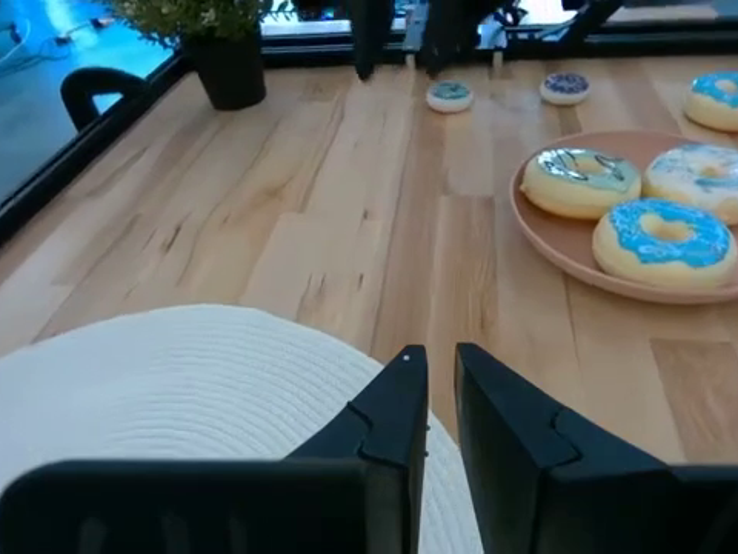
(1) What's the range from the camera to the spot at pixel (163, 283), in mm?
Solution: ~368 mm
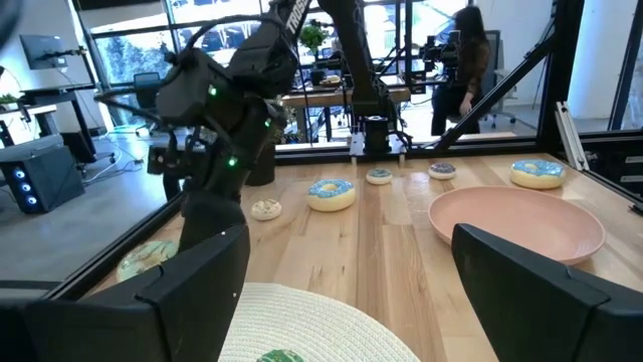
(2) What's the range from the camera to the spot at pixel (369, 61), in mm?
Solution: ~615 mm
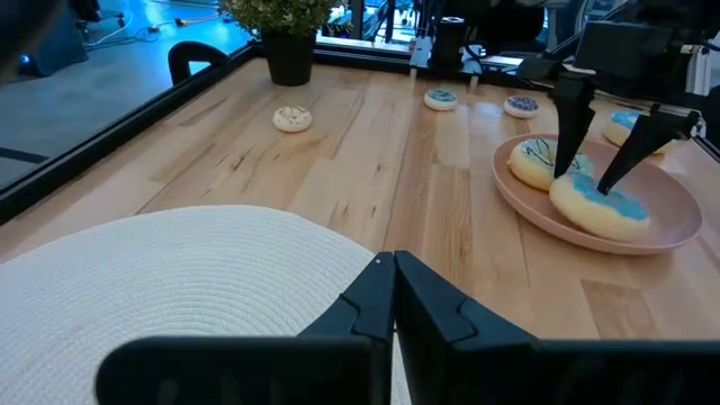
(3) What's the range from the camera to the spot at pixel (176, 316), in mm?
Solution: ~245 mm
